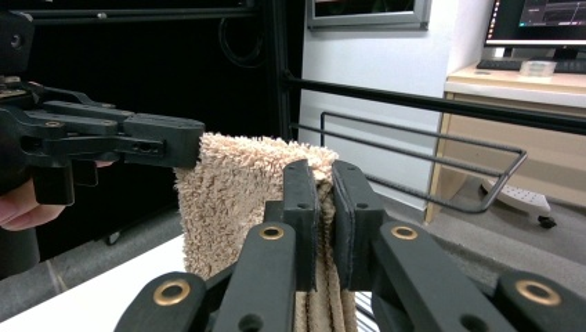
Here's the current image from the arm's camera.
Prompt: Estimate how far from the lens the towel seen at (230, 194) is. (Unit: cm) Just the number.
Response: 17.5

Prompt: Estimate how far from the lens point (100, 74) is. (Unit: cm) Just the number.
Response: 113.3

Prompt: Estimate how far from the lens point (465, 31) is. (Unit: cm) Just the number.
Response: 123.2

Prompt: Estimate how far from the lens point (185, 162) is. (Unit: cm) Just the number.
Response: 16.9

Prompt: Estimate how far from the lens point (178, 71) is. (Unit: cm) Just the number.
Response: 133.0

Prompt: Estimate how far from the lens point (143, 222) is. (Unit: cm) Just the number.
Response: 169.3

